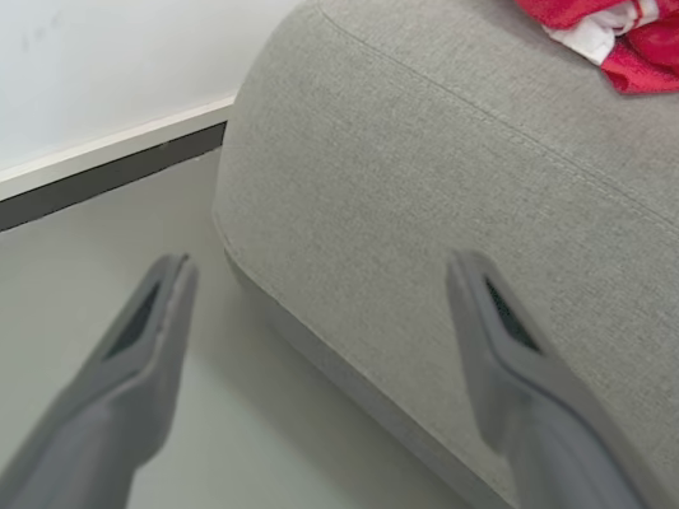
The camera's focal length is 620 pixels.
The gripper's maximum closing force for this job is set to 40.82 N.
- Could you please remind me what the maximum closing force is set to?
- It is 40.82 N.
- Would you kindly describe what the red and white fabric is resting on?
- It is resting on a grey upholstered piece of furniture that looks like a sofa or ottoman.
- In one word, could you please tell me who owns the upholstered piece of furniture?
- Unknown
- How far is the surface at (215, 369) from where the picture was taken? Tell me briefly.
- 57.4 centimetres, roughly.
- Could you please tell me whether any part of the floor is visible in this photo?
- Yes, part of the floor is visible.
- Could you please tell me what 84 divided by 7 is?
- 84 divided by 7 is 12.
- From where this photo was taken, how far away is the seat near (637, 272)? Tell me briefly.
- Looks like 33.0 centimetres.
